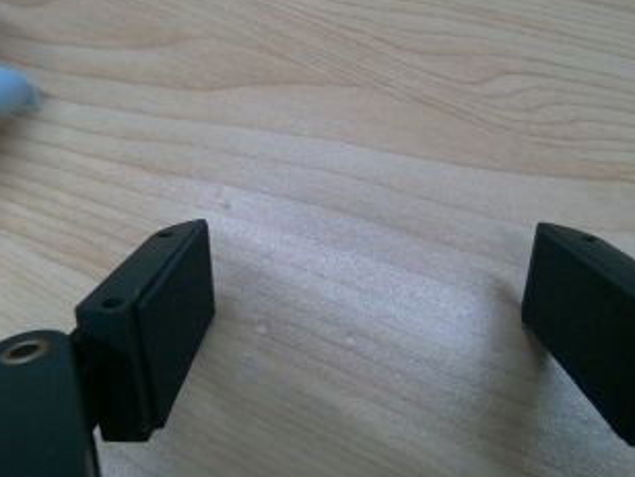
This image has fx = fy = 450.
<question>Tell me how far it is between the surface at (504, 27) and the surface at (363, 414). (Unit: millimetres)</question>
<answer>It comes to 129 mm.</answer>
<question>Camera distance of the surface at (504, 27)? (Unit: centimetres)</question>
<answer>Roughly 14.5 cm from the viewpoint.</answer>
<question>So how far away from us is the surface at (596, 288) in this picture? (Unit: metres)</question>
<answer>Depth: 0.069 m.</answer>
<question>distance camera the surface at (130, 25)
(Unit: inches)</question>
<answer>Close to 5.9 in.</answer>
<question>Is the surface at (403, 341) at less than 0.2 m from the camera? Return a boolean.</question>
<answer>true</answer>
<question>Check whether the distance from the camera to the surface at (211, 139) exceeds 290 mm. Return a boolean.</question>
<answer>false</answer>
